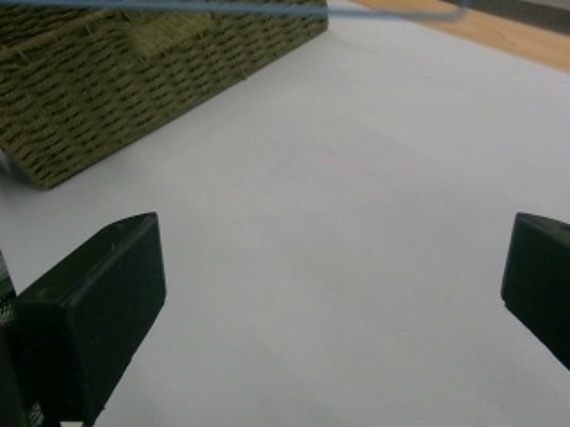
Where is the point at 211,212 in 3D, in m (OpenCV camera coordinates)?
(-0.062, -0.001, 0.332)

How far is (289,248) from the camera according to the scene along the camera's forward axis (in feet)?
0.97

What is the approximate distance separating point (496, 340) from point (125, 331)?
0.23 m

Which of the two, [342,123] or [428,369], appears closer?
[428,369]

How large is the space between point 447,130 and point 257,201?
0.18 meters

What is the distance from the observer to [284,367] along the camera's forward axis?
9.55 inches

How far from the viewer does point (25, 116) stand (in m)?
0.34

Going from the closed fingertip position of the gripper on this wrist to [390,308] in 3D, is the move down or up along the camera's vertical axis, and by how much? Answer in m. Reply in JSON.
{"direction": "down", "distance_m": 0.057}

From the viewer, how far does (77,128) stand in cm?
36.7

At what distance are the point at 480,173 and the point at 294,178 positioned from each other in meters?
0.15

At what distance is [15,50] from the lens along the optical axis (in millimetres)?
311

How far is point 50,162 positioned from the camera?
0.37m

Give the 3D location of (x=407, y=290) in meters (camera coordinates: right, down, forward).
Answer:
(0.083, 0.052, 0.259)

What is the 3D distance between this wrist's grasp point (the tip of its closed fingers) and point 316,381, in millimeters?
156

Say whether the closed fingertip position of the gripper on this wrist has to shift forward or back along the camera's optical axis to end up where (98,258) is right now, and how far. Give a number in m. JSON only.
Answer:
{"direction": "back", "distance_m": 0.041}

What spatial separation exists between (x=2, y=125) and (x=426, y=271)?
362 millimetres

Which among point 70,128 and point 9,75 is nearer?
point 9,75

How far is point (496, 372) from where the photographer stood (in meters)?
0.22

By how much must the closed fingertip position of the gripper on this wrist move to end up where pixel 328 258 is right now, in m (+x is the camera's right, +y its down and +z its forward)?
(0.020, 0.027, 0.173)

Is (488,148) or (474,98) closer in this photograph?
(488,148)

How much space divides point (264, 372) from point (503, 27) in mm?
481

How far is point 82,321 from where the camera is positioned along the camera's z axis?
0.06 meters

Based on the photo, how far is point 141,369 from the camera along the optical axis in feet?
0.85

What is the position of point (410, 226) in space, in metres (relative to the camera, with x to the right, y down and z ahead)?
(0.095, 0.010, 0.289)

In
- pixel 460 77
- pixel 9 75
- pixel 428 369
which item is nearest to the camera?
pixel 428 369

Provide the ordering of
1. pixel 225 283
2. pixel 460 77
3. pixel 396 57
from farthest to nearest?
pixel 396 57
pixel 460 77
pixel 225 283

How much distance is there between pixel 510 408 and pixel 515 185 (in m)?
0.17
